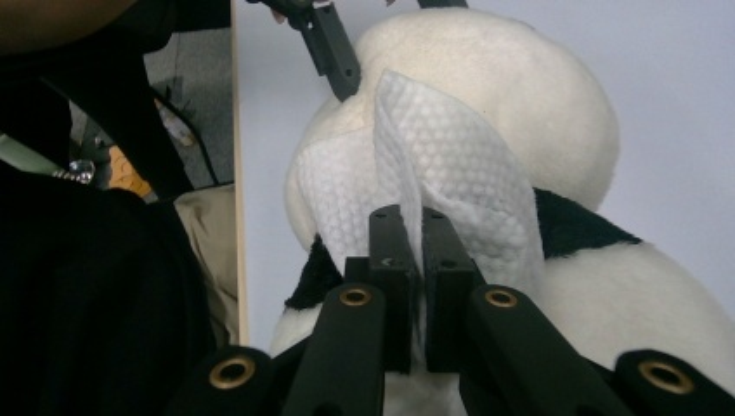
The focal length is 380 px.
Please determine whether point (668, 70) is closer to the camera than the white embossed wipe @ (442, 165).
nope
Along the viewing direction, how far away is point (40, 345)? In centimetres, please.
about 25.3 cm
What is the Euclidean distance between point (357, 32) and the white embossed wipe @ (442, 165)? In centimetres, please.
about 28.5 cm
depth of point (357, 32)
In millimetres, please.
about 349 mm
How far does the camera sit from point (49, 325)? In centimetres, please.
about 26.2 cm
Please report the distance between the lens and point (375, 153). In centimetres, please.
about 12.4 cm
